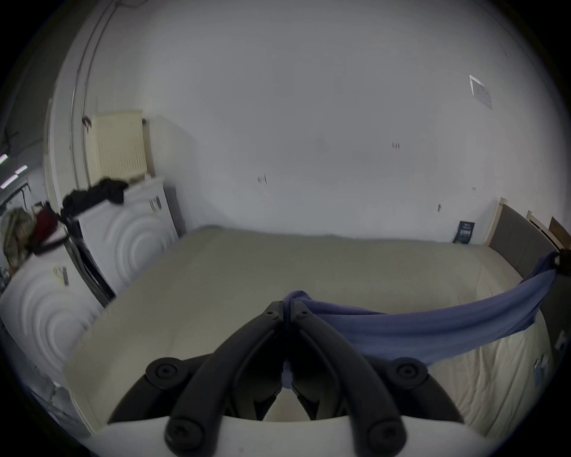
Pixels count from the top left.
Q1. Point (x=344, y=352) and point (x=221, y=147): which of them is farther from the lens?
A1. point (x=221, y=147)

Q2. Point (x=404, y=116) and point (x=142, y=241): which of them is farther from the lens?
A2. point (x=142, y=241)

Q3. Point (x=181, y=248) and point (x=152, y=126): which of them is farther from the lens?
A3. point (x=152, y=126)

Q4. Along the viewing direction, how far away is point (x=278, y=131)? No need to be exact.
A4. around 70 cm

